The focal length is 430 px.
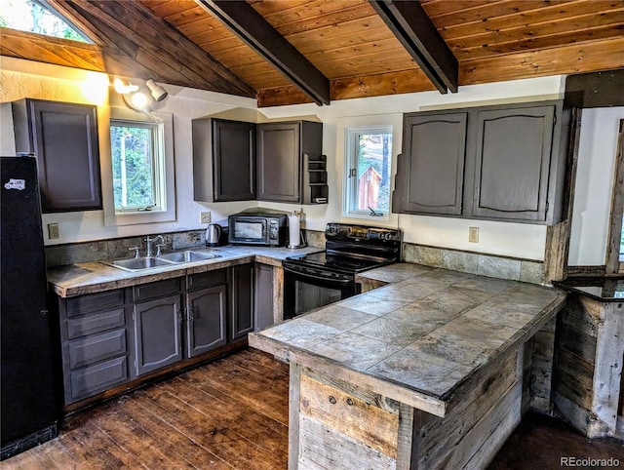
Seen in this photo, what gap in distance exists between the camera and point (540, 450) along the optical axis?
2523 millimetres

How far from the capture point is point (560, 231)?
9.13 ft

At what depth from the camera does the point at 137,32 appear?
3.34 metres

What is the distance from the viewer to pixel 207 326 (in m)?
3.51

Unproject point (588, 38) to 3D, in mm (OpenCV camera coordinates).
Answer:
(1595, -1133, 2475)

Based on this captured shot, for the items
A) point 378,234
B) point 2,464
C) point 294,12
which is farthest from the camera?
point 378,234

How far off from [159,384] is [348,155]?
2.43 meters

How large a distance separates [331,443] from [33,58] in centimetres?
301

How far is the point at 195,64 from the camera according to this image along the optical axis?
3756 mm

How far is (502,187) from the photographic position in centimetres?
266

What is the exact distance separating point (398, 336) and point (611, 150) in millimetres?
2105

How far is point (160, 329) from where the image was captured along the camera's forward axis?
3188 mm

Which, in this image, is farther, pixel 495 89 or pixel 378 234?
pixel 378 234

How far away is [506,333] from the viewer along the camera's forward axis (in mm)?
1961

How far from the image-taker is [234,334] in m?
3.74

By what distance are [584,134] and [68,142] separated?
11.2ft

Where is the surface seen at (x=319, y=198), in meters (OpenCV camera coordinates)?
(0.07, -0.33, 3.91)

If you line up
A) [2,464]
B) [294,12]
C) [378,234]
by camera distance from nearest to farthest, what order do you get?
[2,464], [294,12], [378,234]

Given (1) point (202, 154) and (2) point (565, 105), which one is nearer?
(2) point (565, 105)

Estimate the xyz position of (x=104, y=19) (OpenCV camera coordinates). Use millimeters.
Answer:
(-1517, -1581, 3141)

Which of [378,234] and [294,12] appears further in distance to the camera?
[378,234]

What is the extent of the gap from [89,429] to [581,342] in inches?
122

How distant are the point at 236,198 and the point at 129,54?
56.4 inches
